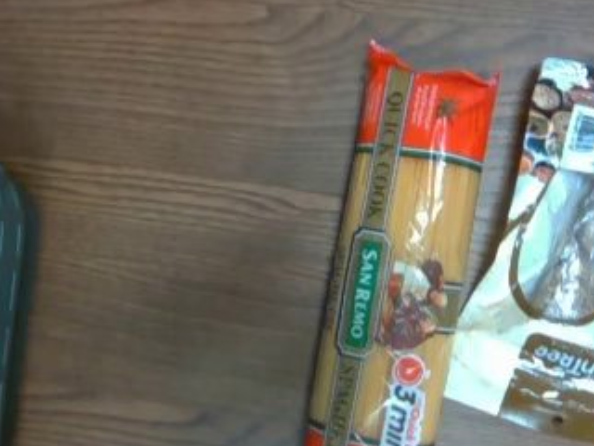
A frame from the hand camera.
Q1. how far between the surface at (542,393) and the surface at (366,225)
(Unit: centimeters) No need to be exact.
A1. 15

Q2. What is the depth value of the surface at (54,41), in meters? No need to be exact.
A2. 0.44

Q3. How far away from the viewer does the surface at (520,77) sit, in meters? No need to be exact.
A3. 0.40

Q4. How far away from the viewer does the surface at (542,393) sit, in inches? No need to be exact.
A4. 15

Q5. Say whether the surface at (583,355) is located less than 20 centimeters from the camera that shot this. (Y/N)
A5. N.

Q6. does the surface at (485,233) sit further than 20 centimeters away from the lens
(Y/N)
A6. Y.

